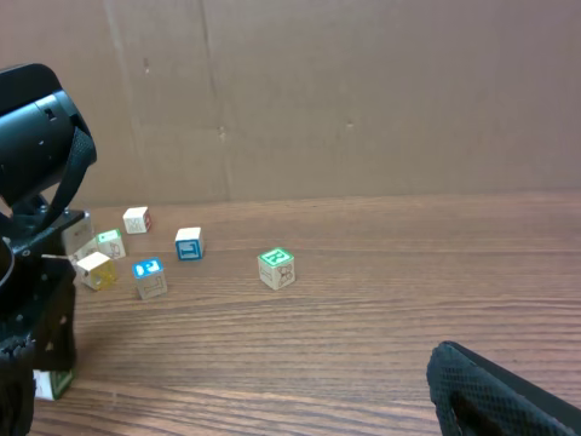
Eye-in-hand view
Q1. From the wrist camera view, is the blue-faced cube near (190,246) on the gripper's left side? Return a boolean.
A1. True

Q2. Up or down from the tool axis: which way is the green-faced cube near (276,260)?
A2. It's down.

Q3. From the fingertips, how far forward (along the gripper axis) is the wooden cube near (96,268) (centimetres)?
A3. Close to 31.6 cm.

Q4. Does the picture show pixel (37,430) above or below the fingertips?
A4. Pixel (37,430) appears below the fingertips in the picture.

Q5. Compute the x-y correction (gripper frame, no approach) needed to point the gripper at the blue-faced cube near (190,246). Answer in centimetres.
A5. The gripper should go 6.7 cm to the left and 16.6 cm down.

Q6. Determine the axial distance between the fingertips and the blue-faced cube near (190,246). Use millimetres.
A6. About 358 mm.

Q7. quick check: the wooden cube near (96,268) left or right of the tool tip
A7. The answer is left.

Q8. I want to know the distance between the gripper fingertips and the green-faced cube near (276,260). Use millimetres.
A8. It measures 324 mm.

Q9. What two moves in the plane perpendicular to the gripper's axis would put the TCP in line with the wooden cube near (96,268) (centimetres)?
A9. Aligning the claw with the wooden cube near (96,268) in the tool frame takes 17.2 cm to the left and 17.2 cm down.

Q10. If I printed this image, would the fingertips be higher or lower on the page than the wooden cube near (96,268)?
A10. The fingertips are lower in the image.

